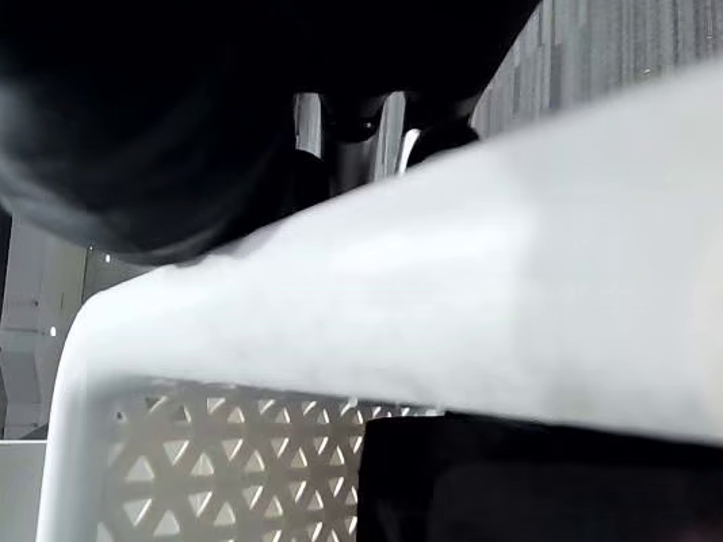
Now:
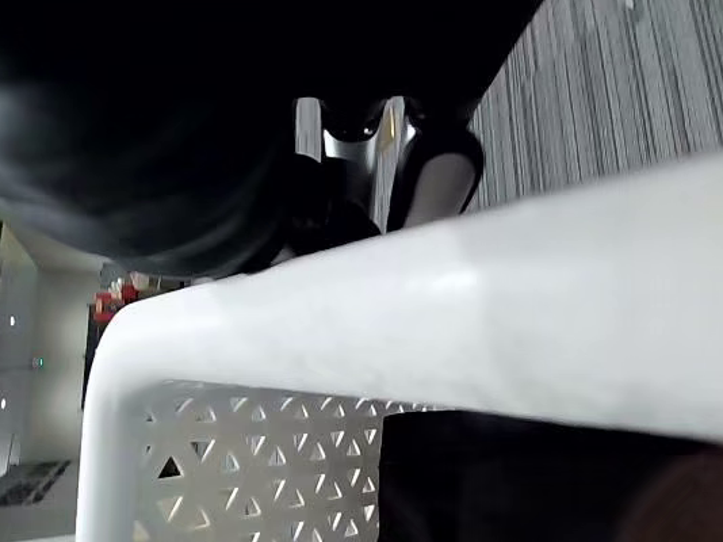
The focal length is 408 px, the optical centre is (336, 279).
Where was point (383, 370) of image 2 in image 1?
moved
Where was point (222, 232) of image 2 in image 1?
on the gripper
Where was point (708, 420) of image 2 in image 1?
on the gripper
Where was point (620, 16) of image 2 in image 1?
out of view
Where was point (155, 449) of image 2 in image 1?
moved
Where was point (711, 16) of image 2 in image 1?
out of view
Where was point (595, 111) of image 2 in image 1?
out of view
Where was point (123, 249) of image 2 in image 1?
on the gripper
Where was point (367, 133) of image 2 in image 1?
on the gripper
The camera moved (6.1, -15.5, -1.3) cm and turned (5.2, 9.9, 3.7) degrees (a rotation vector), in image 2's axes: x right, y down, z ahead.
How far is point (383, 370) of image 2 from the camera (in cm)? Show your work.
Match in image 1: it moved, so can't triangulate
Depth by eye ~ 7.2 cm
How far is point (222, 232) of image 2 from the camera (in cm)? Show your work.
Match in image 1: it moves with the camera, so can't triangulate
Depth by eye ~ 6.4 cm
